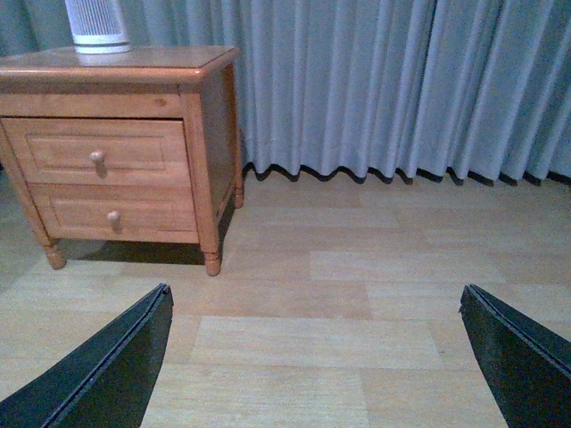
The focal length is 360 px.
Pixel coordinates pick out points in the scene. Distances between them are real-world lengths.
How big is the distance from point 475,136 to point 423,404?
2.592 ft

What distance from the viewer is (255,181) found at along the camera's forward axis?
1394 millimetres

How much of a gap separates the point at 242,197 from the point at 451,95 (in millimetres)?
707

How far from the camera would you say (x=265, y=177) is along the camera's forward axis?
4.668 ft

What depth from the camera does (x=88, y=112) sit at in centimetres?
67.9

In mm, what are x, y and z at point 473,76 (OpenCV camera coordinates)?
(522, -395, 980)

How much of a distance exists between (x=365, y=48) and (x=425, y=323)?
732 millimetres

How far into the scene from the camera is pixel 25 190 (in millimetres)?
762

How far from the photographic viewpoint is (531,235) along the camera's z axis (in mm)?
1078

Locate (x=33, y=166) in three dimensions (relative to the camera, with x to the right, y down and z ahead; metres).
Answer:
(-0.527, -0.109, 0.735)

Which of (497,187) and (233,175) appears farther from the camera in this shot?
(497,187)

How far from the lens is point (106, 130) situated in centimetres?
69.5

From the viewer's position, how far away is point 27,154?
72.2cm

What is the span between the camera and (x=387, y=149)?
109.2 cm

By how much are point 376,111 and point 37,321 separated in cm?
102.2

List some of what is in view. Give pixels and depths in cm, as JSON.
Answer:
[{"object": "floor", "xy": [339, 294], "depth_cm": 86.8}]

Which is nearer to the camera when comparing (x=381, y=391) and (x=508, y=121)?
(x=381, y=391)

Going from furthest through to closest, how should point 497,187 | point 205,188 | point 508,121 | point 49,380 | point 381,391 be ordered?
point 497,187, point 508,121, point 205,188, point 381,391, point 49,380
